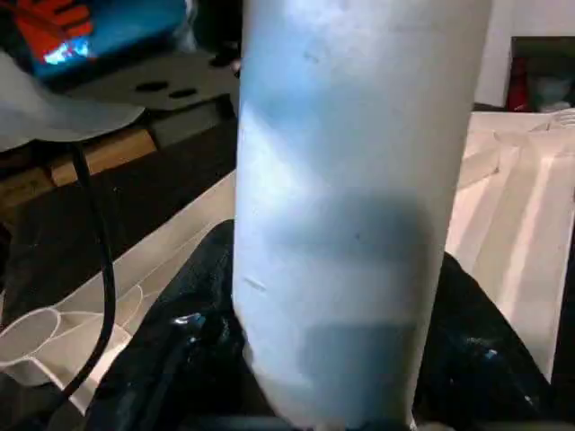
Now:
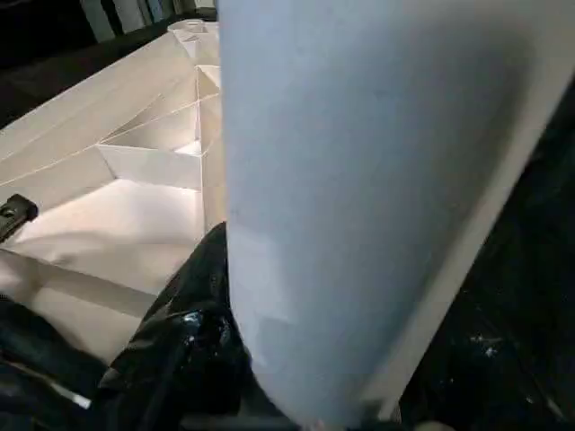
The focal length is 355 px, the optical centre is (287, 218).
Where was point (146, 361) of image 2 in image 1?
on the gripper
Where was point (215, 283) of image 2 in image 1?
on the gripper
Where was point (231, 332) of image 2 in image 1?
on the gripper
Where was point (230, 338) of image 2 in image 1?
on the gripper
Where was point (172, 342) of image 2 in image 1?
on the gripper
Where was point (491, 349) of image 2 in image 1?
on the gripper
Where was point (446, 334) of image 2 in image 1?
on the gripper
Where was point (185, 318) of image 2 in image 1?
on the gripper
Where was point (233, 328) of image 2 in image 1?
on the gripper
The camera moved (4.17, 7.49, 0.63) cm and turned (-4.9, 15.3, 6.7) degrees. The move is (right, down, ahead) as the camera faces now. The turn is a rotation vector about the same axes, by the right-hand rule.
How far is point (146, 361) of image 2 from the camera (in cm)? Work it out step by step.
In image 1: it moves with the camera, so can't triangulate
Depth: about 6.1 cm
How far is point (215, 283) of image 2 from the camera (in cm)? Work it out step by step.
In image 1: it moves with the camera, so can't triangulate
Depth: about 7.5 cm
